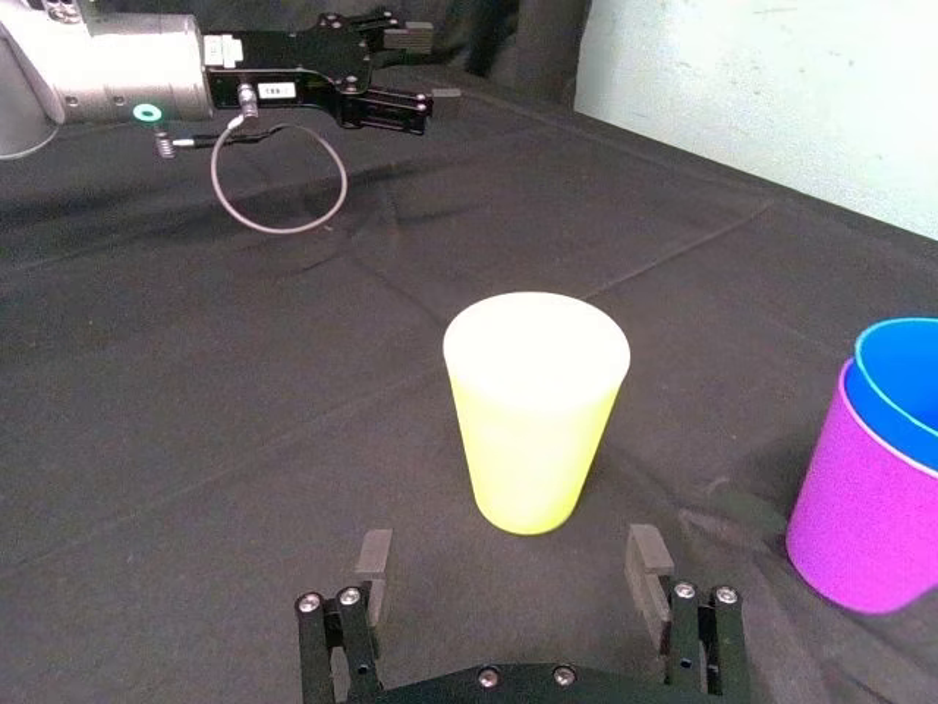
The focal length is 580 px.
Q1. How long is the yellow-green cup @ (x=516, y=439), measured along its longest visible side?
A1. 9.0 centimeters

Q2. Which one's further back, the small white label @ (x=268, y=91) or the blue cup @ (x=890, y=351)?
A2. The small white label

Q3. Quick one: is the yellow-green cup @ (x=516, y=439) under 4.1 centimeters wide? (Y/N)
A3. N

